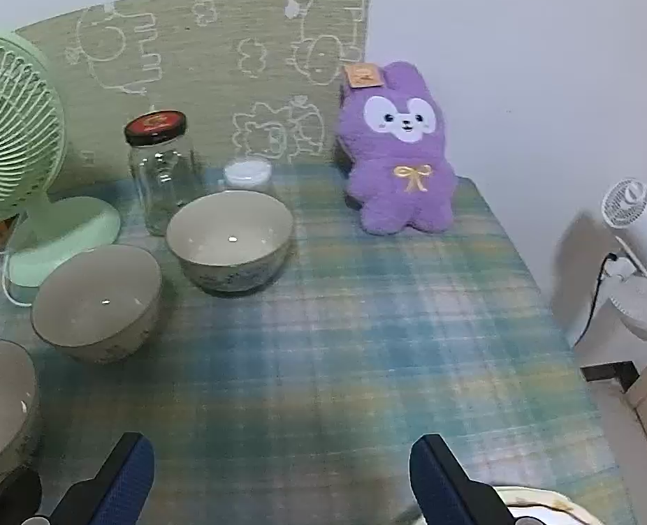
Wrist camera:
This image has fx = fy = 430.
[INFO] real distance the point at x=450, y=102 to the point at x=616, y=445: 45.6 inches
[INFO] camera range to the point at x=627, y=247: 22.0 inches
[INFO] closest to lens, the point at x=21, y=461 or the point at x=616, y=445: the point at x=21, y=461
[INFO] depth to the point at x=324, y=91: 21.7 inches
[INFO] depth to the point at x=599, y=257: 32.0 inches
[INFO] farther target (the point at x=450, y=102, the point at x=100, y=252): the point at x=450, y=102
